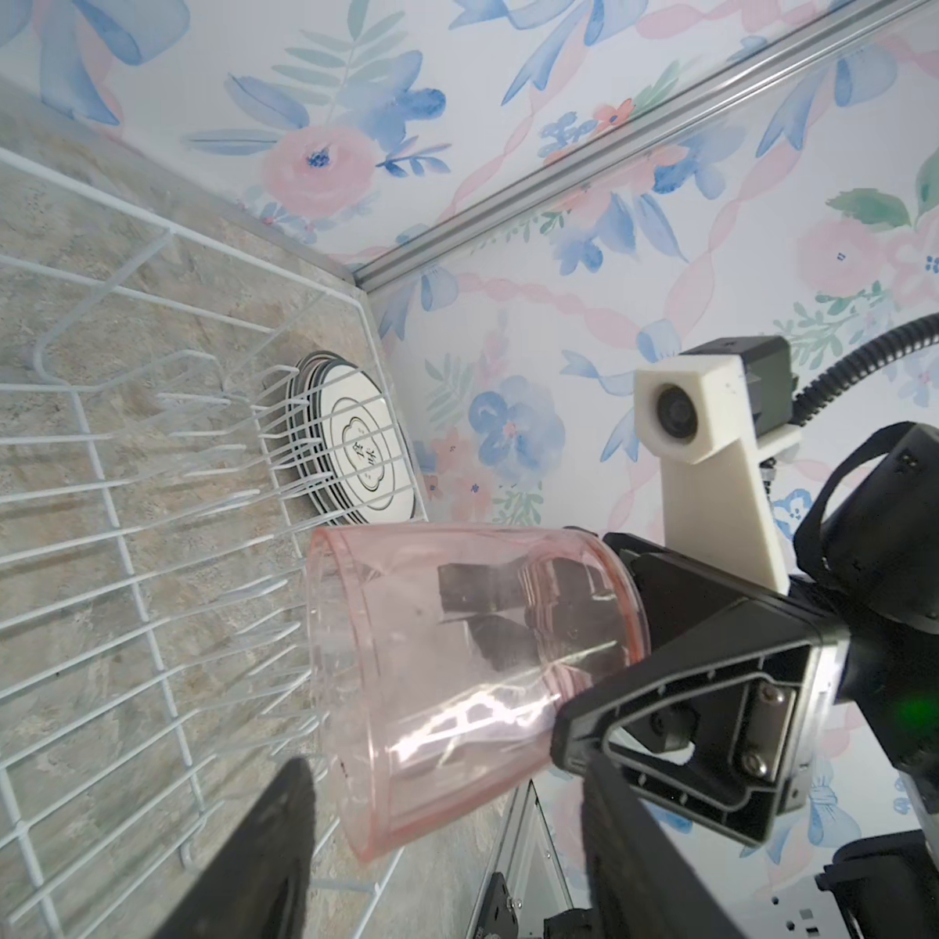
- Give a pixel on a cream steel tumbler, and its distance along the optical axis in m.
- No cream steel tumbler in this image.
